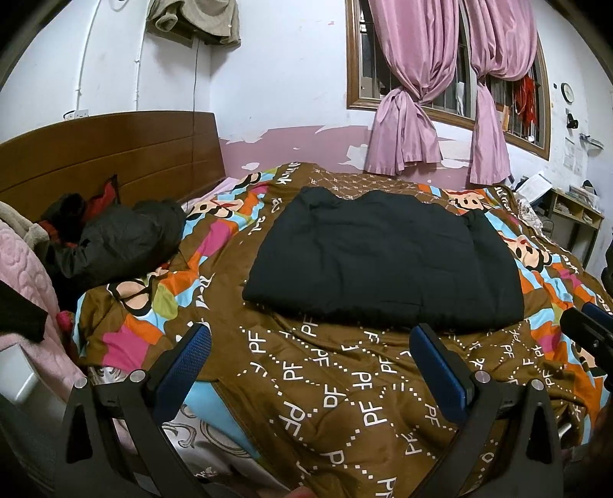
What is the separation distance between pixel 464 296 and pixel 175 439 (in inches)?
17.45

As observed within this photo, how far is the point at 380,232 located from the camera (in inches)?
14.59

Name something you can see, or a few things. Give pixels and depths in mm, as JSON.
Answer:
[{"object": "quilt", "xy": [345, 383], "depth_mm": 277}]

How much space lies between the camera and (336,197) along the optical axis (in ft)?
1.54

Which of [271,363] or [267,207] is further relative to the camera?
[267,207]

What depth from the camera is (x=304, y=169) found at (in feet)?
3.77

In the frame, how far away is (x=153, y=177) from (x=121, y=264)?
2.088 feet

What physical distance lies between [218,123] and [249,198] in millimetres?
817

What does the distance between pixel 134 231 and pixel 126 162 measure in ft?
1.60

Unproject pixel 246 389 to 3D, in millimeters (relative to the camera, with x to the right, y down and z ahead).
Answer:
(-67, 145, 224)

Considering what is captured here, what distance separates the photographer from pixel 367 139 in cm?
130.1

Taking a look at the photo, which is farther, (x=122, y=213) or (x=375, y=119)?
(x=375, y=119)

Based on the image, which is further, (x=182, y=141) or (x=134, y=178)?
(x=182, y=141)

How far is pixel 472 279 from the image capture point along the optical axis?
0.33 m

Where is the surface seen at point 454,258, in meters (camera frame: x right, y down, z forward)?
(0.249, 0.001, 0.344)

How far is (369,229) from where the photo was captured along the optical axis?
0.38 meters

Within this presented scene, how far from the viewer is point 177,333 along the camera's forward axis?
0.33 m

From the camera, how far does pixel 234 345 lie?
0.990 ft
